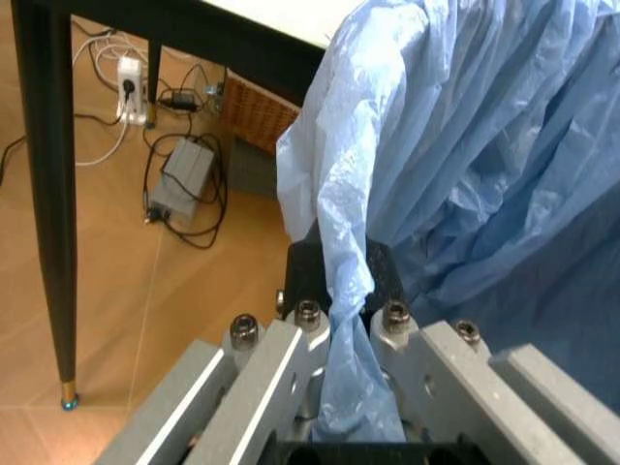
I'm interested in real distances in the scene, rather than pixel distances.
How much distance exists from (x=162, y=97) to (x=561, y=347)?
1396 mm

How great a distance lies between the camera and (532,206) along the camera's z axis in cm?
17.8

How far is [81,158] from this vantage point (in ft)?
3.38

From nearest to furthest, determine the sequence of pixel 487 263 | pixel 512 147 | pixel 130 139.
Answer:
pixel 512 147, pixel 487 263, pixel 130 139

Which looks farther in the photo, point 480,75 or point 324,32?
point 324,32

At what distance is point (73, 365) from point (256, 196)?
2.318 ft

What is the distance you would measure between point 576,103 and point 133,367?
0.92m

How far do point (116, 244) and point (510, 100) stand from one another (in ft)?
3.38

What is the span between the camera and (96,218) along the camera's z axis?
0.95 meters

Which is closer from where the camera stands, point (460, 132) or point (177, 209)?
point (460, 132)

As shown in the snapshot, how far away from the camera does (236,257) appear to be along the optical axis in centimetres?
105.6

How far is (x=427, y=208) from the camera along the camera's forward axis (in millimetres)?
183

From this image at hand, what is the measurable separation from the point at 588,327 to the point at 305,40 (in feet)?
0.81

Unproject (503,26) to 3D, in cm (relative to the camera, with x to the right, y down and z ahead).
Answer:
(9.0, -7.2, 14.4)

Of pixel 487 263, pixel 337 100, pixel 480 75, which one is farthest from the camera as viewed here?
pixel 487 263

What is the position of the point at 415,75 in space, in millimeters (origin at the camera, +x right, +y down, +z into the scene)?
(44, -49, 127)

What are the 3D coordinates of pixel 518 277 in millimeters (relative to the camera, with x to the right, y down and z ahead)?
(135, 20, 200)

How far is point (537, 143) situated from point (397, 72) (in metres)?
0.12

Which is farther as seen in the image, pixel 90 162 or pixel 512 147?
pixel 90 162

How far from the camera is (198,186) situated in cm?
108.3

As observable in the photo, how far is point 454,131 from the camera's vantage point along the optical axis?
15.9 centimetres

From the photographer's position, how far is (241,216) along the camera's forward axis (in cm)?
114.3

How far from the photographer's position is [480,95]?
15.0 cm
